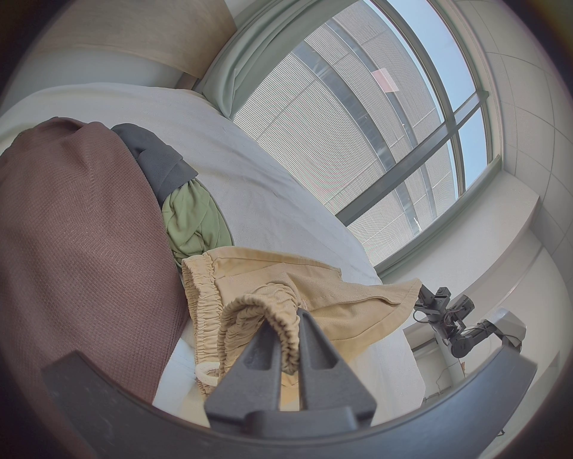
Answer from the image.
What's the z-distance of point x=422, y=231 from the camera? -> 158.8 cm
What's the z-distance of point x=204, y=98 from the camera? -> 66.8 cm
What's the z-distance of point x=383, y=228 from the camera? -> 160.7 cm
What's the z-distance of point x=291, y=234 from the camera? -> 42.5 cm
